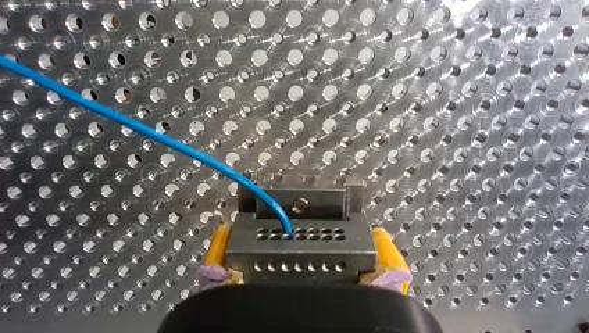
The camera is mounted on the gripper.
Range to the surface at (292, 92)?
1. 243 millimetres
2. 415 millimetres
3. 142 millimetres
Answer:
1
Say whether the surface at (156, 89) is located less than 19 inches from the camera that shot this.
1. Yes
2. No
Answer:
1
